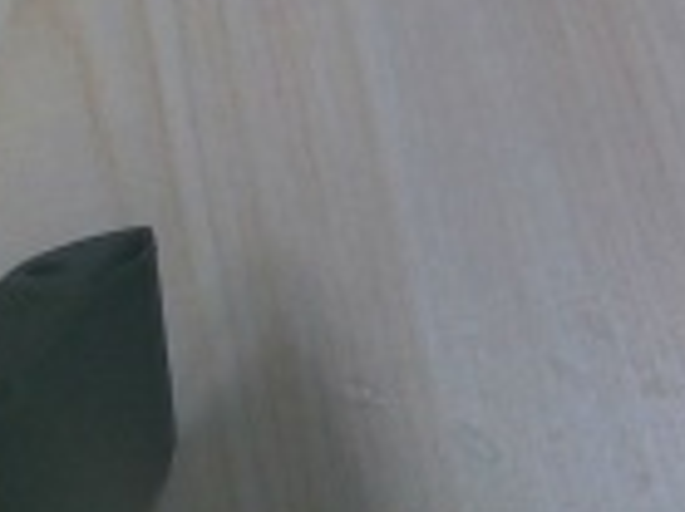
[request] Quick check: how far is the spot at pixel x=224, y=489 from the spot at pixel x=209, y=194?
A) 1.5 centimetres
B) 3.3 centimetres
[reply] B
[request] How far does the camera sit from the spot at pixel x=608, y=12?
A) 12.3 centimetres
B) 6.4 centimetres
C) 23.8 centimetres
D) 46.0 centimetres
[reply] A
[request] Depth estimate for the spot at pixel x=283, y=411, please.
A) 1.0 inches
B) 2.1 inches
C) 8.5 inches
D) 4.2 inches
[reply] D
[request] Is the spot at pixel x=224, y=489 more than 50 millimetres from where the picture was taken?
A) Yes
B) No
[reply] A
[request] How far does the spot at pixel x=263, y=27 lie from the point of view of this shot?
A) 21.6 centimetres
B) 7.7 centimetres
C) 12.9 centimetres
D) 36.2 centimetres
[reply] C
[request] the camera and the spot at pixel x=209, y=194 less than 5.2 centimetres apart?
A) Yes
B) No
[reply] B
